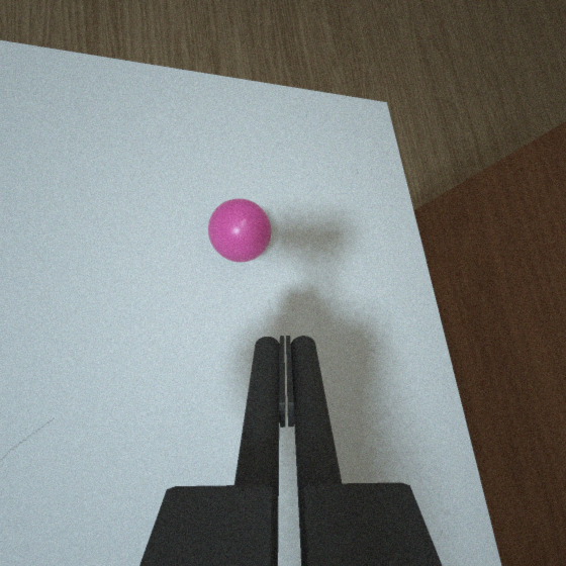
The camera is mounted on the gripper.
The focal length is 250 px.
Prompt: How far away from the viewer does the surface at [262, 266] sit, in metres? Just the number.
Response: 0.198

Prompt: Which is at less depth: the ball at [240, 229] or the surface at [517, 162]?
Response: ball at [240, 229]

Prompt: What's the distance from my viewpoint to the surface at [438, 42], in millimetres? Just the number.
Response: 1551

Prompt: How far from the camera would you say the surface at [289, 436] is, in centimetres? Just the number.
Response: 17.9

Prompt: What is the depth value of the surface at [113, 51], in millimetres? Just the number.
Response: 924

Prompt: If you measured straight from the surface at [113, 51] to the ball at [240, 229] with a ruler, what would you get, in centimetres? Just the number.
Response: 126.3

